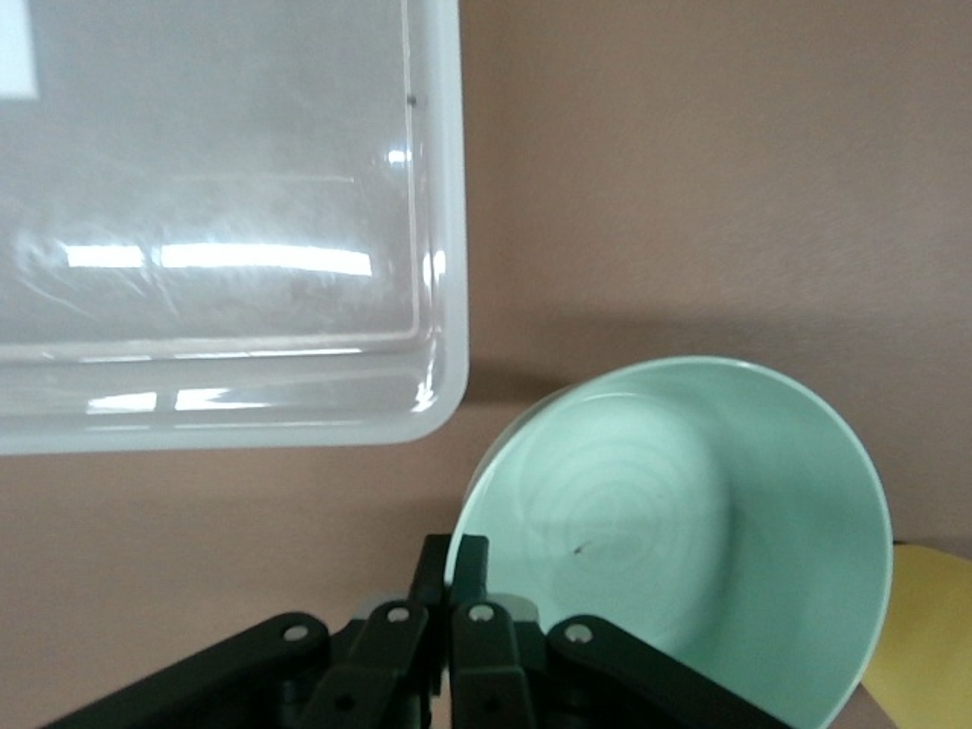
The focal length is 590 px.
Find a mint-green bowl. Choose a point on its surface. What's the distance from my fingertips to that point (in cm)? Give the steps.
Where the fingertips would meet: pixel (453, 593), depth ~ 16.4 cm
Mint-green bowl: pixel (687, 500), depth ~ 19.2 cm
Forward = object depth - fingertip depth = 19.2 - 16.4 = 2.8 cm
Right of the fingertips ~ 7.5 cm
Down from the fingertips ~ -2.0 cm
Straight-line distance = sqrt(forward**2 + right**2 + down**2) = sqrt(2.8**2 + 7.5**2 + (-2.0)**2) = 8.3 cm
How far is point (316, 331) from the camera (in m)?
0.209
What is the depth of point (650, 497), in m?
0.192
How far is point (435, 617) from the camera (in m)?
0.127
